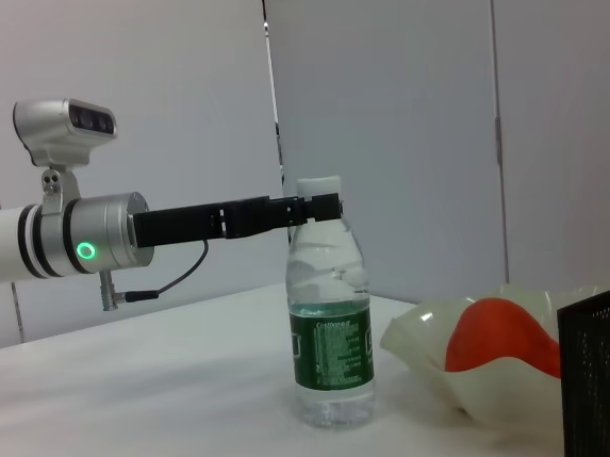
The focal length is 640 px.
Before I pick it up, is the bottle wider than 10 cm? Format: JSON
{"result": false}
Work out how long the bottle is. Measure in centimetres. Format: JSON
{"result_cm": 14.3}
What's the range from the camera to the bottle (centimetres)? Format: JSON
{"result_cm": 43.1}
